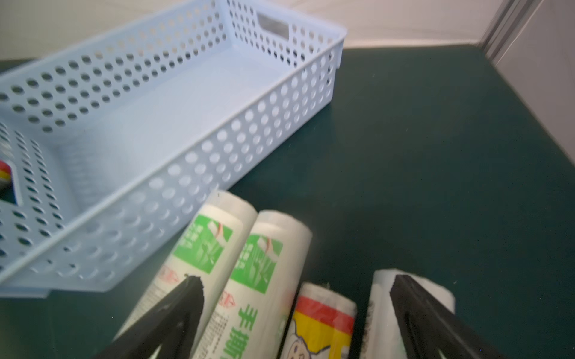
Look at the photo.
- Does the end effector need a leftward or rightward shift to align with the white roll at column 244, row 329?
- left
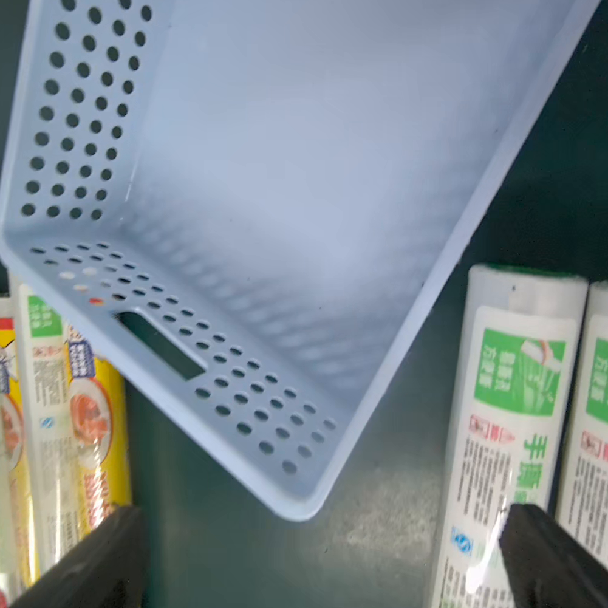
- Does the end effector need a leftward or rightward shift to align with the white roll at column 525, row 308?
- right
